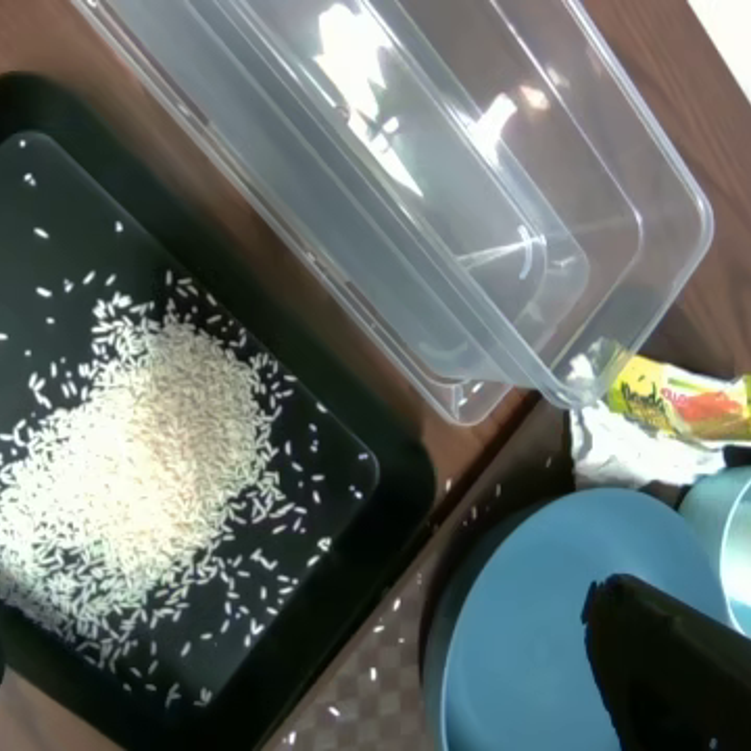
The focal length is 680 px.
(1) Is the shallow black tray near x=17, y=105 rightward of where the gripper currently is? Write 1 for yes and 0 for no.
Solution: 0
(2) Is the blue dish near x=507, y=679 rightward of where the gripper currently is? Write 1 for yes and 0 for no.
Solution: 1
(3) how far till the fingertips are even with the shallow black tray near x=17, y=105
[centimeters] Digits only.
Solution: 24.5
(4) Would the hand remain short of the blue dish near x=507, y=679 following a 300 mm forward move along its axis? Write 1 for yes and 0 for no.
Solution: 0
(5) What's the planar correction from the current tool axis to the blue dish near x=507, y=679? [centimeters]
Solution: right 12.8 / down 25.7
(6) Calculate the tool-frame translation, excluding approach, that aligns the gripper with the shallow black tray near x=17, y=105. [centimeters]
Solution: left 11.8 / up 4.9
